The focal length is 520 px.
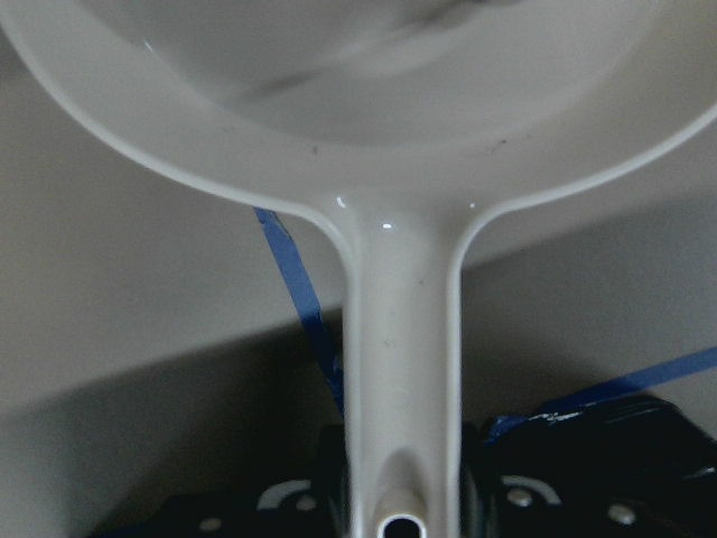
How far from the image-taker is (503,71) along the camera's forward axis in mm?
172

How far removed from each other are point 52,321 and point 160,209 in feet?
0.23

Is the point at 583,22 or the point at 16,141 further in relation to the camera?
the point at 16,141

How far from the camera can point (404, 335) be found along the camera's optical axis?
0.14 meters

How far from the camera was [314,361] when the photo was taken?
0.736ft

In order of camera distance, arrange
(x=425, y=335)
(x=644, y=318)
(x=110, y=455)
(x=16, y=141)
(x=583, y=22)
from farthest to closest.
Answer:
(x=110, y=455), (x=644, y=318), (x=16, y=141), (x=583, y=22), (x=425, y=335)

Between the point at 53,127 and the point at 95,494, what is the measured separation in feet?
0.56

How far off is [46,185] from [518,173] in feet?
0.57

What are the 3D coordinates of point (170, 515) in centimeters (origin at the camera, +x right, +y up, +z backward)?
(-3.8, -4.9, -10.4)

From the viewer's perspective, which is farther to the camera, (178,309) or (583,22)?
(178,309)

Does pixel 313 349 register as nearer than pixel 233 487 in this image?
Yes

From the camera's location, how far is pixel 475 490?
0.12 m

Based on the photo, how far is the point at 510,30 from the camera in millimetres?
170

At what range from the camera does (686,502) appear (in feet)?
0.61

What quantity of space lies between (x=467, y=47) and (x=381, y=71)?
2.9 centimetres

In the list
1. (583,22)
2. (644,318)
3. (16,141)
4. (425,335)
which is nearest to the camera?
(425,335)

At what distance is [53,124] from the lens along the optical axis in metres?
0.19

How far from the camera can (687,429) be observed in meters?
0.21

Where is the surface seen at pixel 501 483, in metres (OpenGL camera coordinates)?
(0.029, -0.044, -0.107)

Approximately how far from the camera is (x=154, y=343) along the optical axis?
0.22 meters

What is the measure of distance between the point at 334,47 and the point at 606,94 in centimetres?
9.1

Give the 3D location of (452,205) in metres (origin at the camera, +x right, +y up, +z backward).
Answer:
(0.028, 0.020, -0.157)
